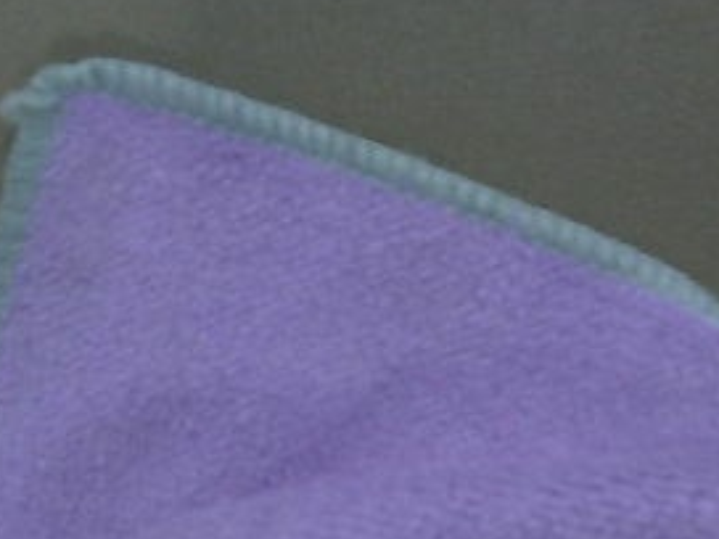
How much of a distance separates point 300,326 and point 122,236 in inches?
1.11

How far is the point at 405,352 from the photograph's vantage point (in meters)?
0.173

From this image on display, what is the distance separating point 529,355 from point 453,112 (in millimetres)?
36

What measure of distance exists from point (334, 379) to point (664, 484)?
4.8 centimetres

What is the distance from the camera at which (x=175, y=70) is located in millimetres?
176

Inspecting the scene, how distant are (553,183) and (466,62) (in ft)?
0.068

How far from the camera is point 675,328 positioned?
0.171 metres

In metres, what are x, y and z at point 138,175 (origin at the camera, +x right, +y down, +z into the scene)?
(-0.031, -0.013, 0.175)

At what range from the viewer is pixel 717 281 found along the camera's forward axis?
0.175 m

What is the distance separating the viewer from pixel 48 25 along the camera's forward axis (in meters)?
0.176

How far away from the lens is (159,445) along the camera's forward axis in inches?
6.89

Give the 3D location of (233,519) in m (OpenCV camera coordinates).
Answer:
(-0.017, 0.033, 0.161)

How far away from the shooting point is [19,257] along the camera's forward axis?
177 millimetres

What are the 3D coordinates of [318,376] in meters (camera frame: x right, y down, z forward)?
(-0.006, 0.015, 0.174)

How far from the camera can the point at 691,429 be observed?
6.55 inches

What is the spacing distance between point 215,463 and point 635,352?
0.202 ft

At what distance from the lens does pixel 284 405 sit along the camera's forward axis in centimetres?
17.4

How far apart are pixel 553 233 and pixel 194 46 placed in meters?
0.057
